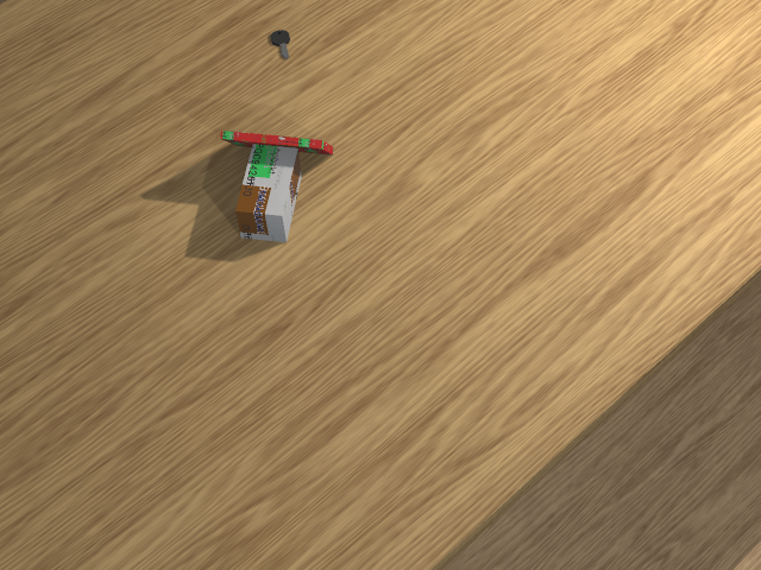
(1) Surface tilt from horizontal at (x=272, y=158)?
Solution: Around 0°.
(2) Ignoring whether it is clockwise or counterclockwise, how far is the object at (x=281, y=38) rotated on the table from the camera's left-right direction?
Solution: Around 76°.
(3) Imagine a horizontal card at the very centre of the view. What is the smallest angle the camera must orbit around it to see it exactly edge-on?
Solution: Around 57°.
